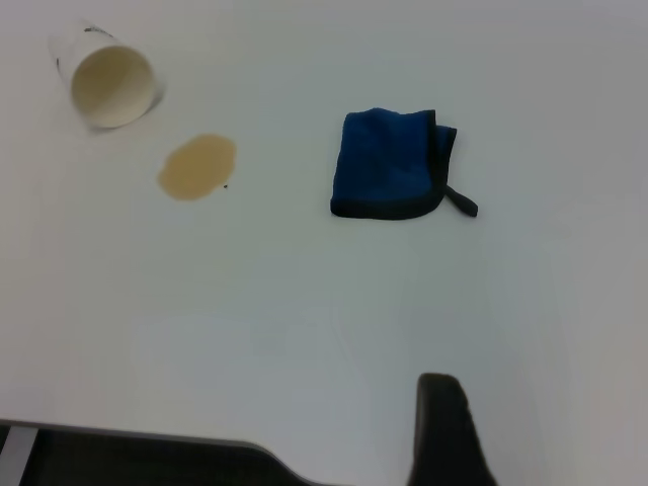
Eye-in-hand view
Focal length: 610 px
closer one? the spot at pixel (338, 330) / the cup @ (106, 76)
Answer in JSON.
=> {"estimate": "spot at pixel (338, 330)"}
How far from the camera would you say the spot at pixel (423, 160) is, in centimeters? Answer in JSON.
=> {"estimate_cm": 59.0}
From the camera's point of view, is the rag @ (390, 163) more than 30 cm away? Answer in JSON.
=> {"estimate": true}
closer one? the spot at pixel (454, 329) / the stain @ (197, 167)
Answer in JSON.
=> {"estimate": "spot at pixel (454, 329)"}
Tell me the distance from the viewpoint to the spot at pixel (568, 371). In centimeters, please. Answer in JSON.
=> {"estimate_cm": 48.3}
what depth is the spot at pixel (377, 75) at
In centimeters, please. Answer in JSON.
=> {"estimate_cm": 67.8}
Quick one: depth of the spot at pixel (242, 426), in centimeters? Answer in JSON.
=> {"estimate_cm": 47.6}
